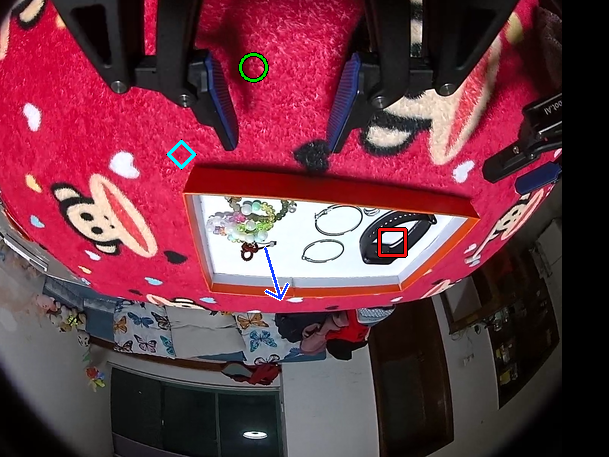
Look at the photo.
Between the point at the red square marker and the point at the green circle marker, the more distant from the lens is the point at the red square marker.
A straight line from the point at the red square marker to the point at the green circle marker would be 25.2 cm long.
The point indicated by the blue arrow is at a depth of 41.7 cm.
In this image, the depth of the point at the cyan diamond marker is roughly 16.5 cm.
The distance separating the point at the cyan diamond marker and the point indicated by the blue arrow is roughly 32.3 cm.
